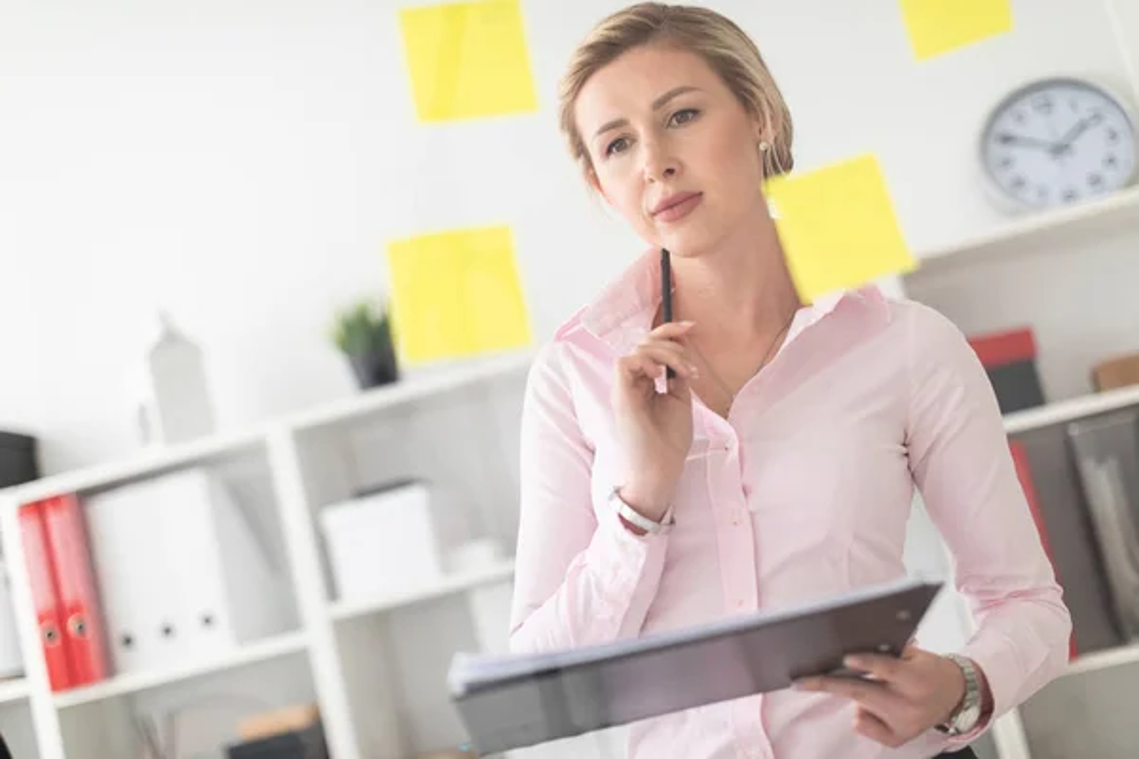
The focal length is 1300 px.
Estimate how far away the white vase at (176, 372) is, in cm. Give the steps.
Opposite edges: (161, 314), (184, 441)
Real size ≈ 21.6 cm
Size in the image = √((184 − 161)² + (441 − 314)²) = 129 px
Depth = focal length × real size / size in the image = 1300 × 21.6 / 129 = 217.7 cm
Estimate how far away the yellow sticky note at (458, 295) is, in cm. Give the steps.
Opposite edges: (390, 303), (521, 284)
Real size ≈ 17.1 cm
Size in the image = √((521 − 390)² + (303 − 284)²) = 132 px
Depth = focal length × real size / size in the image = 1300 × 17.1 / 132 = 168.4 cm
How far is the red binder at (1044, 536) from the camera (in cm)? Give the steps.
Opposite edges: (1015, 440), (1077, 657)
Real size ≈ 30.4 cm
Size in the image = √((1077 − 1015)² + (657 − 440)²) = 226 px
Depth = focal length × real size / size in the image = 1300 × 30.4 / 226 = 174.9 cm
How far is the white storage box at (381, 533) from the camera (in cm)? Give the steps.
Opposite edges: (326, 554), (436, 528)
Real size ≈ 17.7 cm
Size in the image = √((436 − 326)² + (554 − 528)²) = 113 px
Depth = focal length × real size / size in the image = 1300 × 17.7 / 113 = 203.6 cm
